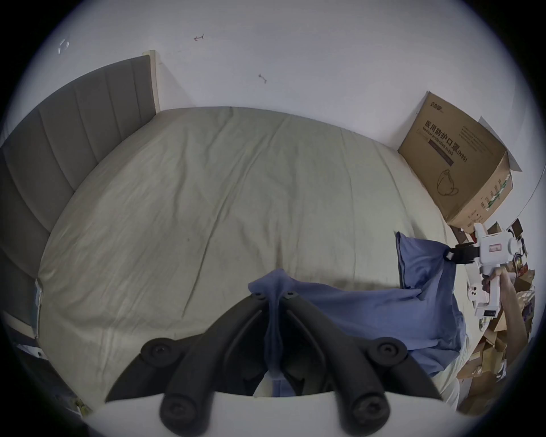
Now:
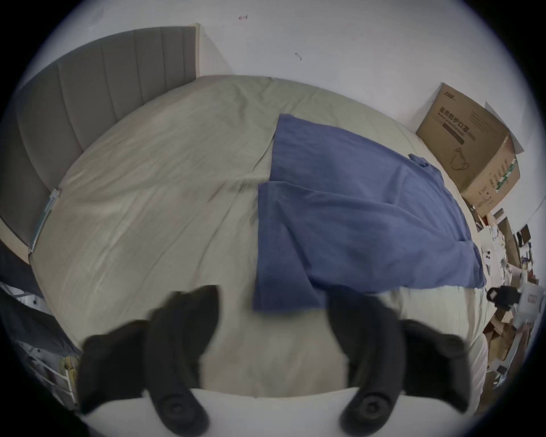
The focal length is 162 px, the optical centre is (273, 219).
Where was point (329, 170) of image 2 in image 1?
hidden
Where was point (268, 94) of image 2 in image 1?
[217, 147]
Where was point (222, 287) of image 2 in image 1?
hidden
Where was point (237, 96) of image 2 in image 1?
[180, 159]
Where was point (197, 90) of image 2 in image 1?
[146, 145]
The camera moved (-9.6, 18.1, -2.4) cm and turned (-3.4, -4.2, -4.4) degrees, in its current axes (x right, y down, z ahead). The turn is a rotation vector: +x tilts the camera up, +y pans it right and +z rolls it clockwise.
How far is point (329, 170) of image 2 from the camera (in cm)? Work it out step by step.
Match in image 1: hidden, so can't triangulate
Depth by eye ≈ 24.2 cm
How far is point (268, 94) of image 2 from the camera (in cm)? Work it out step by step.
Match in image 1: (217, 147)
Lens distortion: too large to triangulate
Depth by eye ≈ 44.5 cm
